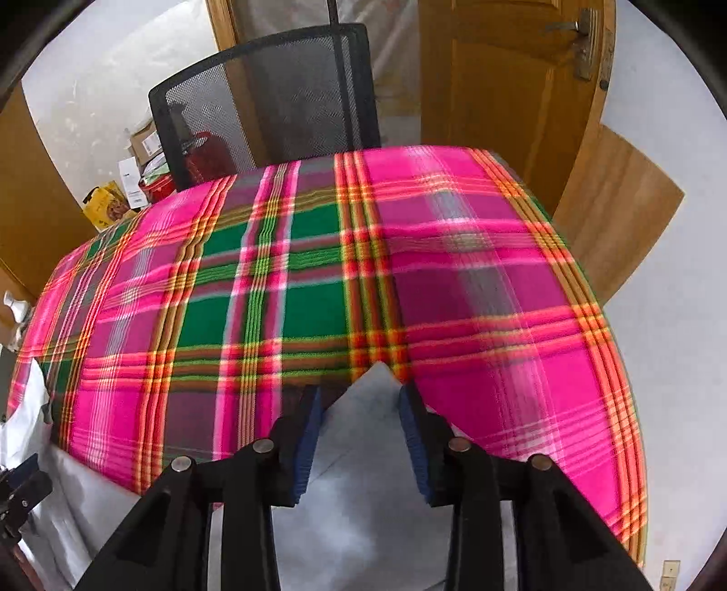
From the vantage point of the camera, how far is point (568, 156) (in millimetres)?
394

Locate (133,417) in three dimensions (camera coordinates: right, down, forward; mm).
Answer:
(-148, 63, 129)

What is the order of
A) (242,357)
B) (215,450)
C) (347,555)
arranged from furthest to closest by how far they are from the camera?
1. (242,357)
2. (215,450)
3. (347,555)

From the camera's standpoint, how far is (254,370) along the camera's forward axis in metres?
0.142

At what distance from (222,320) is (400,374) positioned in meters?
0.112

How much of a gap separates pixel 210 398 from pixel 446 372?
12.7 cm

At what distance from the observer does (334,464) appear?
0.359 feet

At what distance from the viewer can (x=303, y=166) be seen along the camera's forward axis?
0.821 ft

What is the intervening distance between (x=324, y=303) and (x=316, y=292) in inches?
0.40

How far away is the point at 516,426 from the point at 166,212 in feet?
1.201

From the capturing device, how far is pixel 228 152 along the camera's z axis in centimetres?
88.9

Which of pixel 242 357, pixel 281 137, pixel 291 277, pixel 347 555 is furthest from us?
pixel 281 137

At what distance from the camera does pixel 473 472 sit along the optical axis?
6.4 centimetres

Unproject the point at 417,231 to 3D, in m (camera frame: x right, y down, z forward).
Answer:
(0.038, -0.060, 0.182)

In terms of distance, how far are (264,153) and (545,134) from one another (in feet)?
3.275

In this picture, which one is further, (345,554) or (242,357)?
(242,357)

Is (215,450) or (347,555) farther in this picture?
(215,450)

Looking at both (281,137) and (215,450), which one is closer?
(215,450)

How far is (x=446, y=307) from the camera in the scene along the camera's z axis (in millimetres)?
151

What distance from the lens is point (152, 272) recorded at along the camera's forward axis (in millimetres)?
193

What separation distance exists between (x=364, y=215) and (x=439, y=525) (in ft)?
0.643

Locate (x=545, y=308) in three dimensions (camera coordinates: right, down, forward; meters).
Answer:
(0.112, -0.007, 0.144)

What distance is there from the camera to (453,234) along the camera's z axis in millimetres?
178
